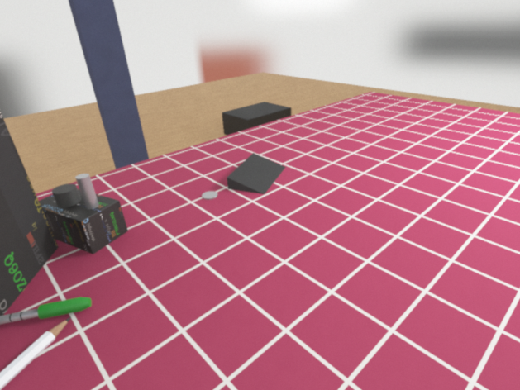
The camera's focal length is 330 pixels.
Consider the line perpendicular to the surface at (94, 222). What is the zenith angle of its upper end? 90°
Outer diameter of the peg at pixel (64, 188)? 23mm
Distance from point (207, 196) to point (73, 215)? 155mm
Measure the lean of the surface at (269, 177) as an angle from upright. 72°
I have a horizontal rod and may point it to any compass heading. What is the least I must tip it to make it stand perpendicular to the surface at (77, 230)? 0°
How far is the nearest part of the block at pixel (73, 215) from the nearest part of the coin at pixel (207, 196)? 101mm
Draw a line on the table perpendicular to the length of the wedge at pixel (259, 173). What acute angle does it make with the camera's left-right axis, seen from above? 23°
